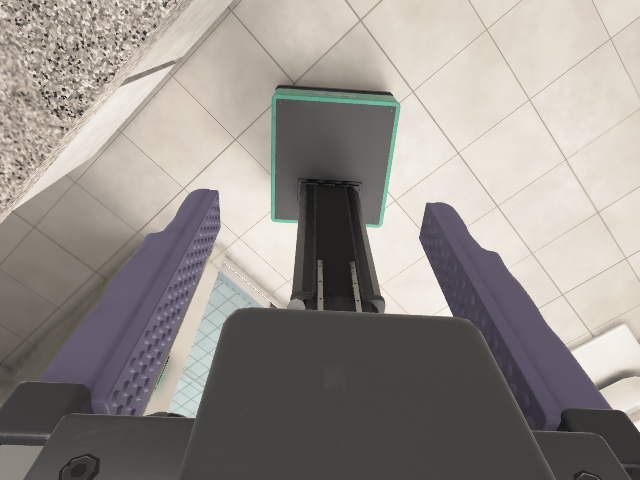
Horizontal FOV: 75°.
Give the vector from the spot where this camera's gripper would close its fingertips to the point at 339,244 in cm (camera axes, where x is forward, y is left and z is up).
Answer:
(87.4, -4.8, -2.1)

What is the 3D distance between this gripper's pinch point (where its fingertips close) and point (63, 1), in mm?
663

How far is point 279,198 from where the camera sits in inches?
56.26

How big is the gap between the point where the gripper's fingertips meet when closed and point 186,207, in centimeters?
5.2

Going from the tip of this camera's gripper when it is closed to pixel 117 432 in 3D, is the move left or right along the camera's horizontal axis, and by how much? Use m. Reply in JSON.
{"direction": "left", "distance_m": 0.029}

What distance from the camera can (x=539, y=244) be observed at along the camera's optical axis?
1808 millimetres

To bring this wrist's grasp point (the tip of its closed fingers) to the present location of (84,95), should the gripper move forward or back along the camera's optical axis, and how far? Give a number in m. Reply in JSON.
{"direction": "forward", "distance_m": 0.500}

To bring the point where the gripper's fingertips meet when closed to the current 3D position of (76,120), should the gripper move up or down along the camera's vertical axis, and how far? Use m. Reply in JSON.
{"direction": "up", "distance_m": 0.186}

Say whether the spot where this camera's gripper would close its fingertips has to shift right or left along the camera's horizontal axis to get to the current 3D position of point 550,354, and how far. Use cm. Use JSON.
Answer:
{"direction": "right", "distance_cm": 5.0}

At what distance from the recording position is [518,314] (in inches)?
4.11

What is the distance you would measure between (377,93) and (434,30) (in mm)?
285

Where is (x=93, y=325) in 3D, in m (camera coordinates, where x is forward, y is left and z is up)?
(0.091, 0.049, -0.019)

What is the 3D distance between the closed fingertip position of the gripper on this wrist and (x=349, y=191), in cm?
119.4

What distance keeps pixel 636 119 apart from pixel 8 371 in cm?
298.6

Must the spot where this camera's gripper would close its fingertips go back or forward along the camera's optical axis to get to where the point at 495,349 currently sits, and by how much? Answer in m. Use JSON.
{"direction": "back", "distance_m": 0.068}

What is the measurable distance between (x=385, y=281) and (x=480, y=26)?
1056 mm

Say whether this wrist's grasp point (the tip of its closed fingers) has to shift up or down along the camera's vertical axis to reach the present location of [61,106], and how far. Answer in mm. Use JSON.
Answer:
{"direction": "up", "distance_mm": 206}

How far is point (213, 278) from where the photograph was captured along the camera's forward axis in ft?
5.310

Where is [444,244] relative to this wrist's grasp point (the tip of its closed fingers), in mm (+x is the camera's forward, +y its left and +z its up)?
(-27, -41, -12)

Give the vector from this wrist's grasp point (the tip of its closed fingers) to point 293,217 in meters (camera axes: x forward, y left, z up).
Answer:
(1.296, 0.093, 0.069)
